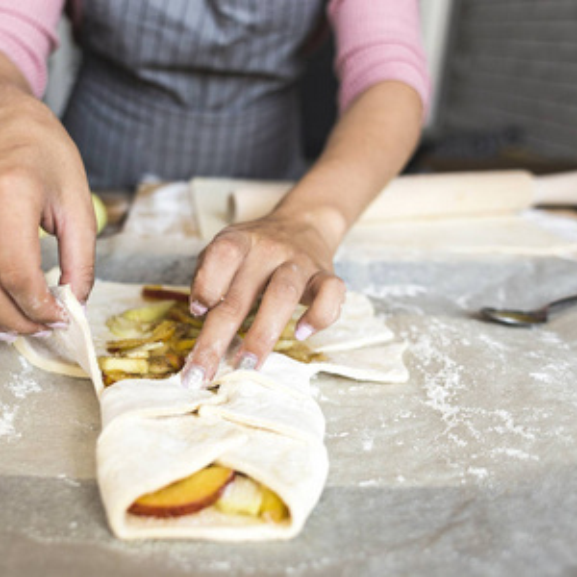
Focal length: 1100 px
I'd like to know the distance between the apple slice @ column 185, row 495 and the wooden rolling pin @ column 441, row 195. In inches, please.
around 23.5 inches
Say the depth of the wooden rolling pin. In inches, please.
around 40.6 inches
